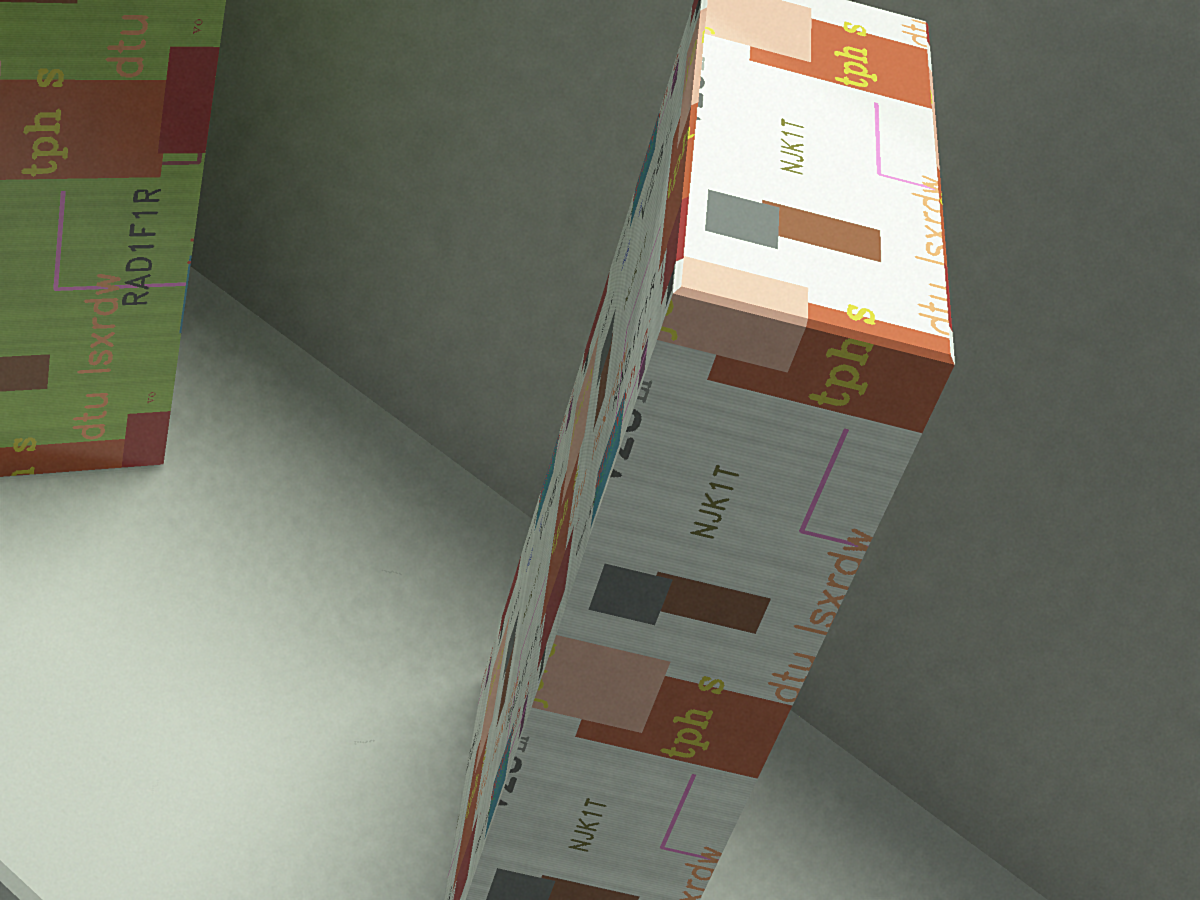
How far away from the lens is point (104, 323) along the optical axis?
41.2 centimetres

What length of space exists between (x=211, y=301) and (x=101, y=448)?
69 millimetres

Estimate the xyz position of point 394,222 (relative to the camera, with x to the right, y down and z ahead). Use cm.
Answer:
(-4.7, -5.1, 44.9)

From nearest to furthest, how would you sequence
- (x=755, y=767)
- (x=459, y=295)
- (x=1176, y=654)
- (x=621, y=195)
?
(x=755, y=767)
(x=1176, y=654)
(x=621, y=195)
(x=459, y=295)

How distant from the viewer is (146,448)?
44.1 cm

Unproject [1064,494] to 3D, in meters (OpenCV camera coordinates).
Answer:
(0.087, 0.008, 0.371)

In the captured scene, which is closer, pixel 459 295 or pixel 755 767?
pixel 755 767

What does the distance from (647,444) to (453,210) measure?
18.6 cm

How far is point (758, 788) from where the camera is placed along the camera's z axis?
1.381 ft

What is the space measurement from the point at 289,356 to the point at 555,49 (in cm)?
12.4

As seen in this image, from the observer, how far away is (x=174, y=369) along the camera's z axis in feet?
1.40

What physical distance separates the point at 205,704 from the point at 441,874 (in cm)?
6.0

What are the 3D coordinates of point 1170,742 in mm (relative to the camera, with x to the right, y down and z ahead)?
(110, 56, 381)

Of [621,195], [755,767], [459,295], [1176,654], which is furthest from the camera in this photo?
[459,295]

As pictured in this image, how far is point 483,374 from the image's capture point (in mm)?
453

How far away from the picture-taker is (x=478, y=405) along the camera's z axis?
458 mm

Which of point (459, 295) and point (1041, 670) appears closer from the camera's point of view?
point (1041, 670)

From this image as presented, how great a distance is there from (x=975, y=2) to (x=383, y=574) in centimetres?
18.4

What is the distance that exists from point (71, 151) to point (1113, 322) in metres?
0.20

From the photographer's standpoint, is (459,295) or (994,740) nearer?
(994,740)

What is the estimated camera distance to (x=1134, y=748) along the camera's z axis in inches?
15.22

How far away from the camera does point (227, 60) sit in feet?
1.51

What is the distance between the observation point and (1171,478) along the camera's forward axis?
35.5 cm
